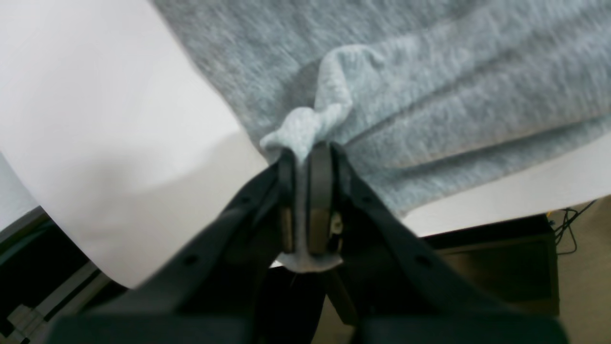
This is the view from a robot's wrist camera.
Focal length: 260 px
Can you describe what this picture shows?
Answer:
A dark gripper pinches a fold of grey fabric that lies on a white surface, with darker areas and a bit of cable visible beyond the surface's edges.
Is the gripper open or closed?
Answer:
The gripper looks closed, with its fingers pinched together.
Identify the one closer to the camera: the spot at pixel column 444, row 181 or the spot at pixel column 306, row 139.
Answer:
The spot at pixel column 306, row 139
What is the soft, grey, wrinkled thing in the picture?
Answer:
It is a piece of grey fabric, possibly a garment or a cloth.
quick q: the spot at pixel column 296, row 59 under 300 mm from the cam? Yes or no?
Answer:
Yes
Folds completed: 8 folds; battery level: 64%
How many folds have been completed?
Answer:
8 folds
